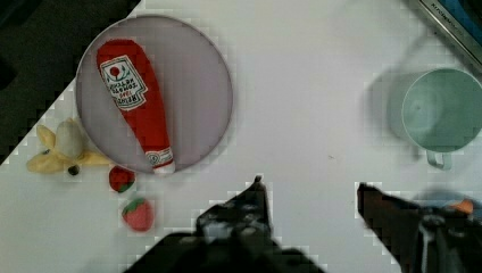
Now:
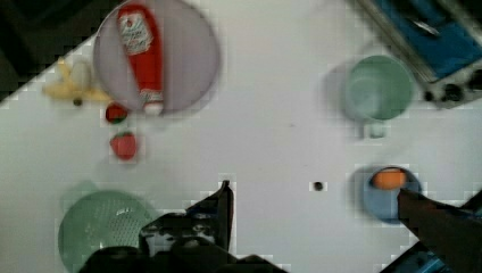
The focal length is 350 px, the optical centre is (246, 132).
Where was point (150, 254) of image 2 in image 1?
on the gripper
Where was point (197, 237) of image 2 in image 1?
on the gripper
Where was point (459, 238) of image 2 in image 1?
on the gripper
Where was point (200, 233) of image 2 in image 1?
on the gripper
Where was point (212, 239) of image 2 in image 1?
on the gripper
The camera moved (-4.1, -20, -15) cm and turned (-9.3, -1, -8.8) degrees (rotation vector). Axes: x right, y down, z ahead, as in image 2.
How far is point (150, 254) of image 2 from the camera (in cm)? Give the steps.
Same point in image 1: it moves with the camera, so can't triangulate
Estimated depth ≈ 10.2 cm
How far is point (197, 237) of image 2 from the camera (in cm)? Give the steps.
Same point in image 1: it moves with the camera, so can't triangulate
Estimated depth ≈ 10.4 cm
